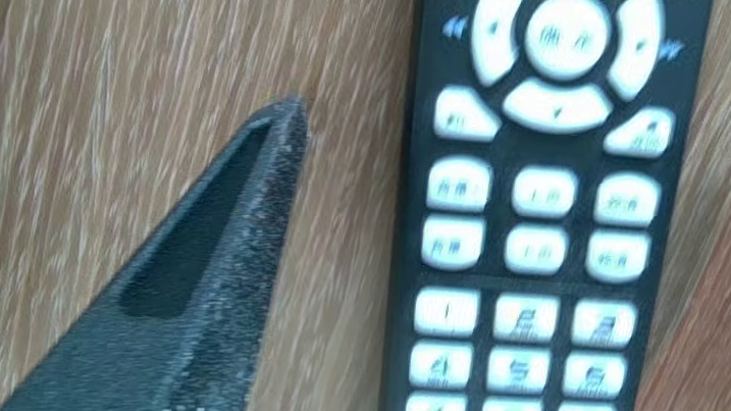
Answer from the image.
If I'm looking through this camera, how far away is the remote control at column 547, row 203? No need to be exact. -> The depth is 0.12 m.
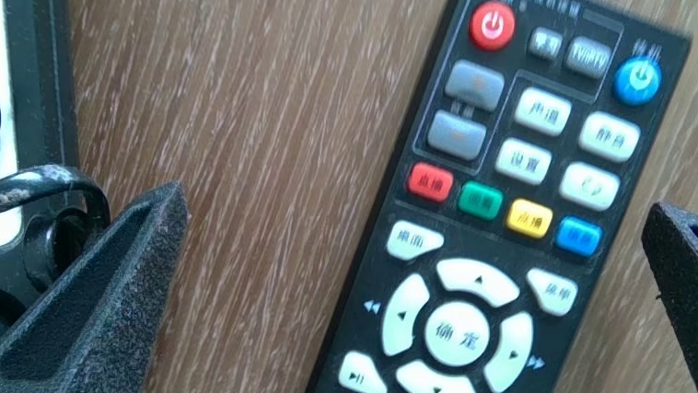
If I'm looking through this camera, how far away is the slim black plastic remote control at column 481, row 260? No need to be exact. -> The depth is 0.13 m.
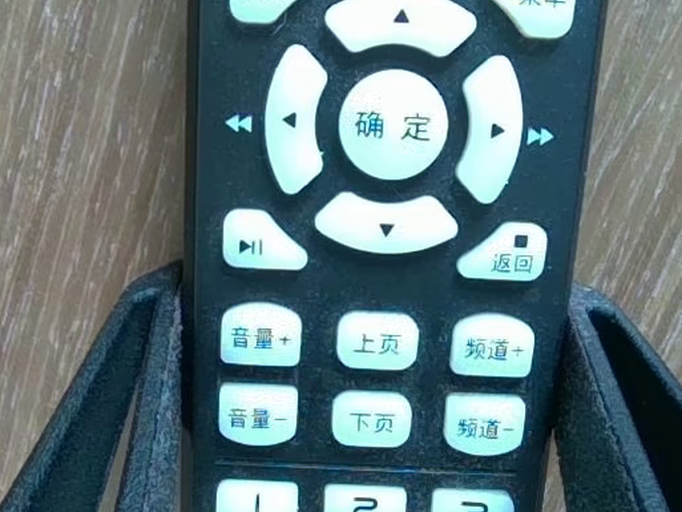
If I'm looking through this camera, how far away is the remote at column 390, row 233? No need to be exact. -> The depth is 0.11 m.
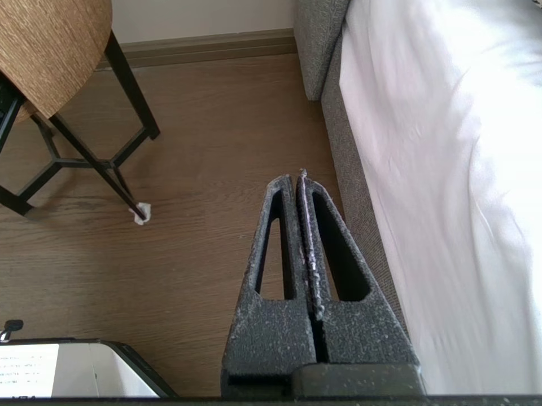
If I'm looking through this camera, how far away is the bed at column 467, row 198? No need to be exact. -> The depth is 0.32 m.
